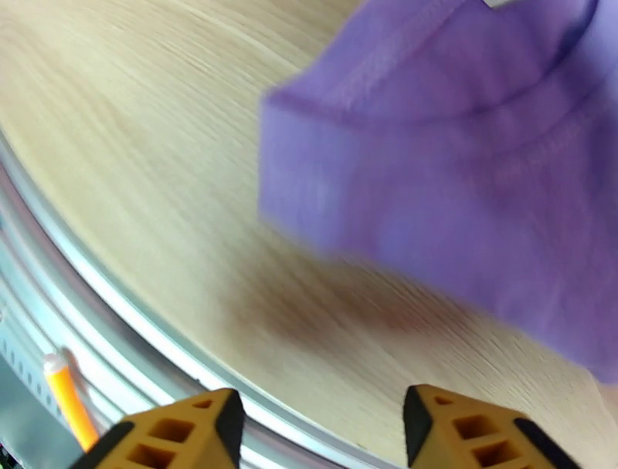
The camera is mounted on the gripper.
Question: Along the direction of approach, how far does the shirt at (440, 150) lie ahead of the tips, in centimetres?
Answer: 3.8 centimetres

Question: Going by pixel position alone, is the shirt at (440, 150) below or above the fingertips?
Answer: above

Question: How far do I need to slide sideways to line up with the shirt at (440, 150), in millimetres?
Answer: 36 millimetres to the right

